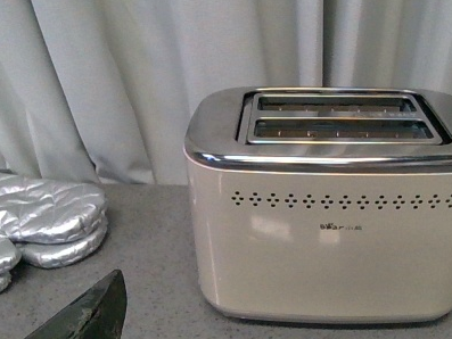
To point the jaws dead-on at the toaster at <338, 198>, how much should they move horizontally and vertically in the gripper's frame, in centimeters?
4.4 cm right and 10.6 cm down
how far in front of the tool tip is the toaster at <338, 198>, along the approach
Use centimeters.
20.3 cm
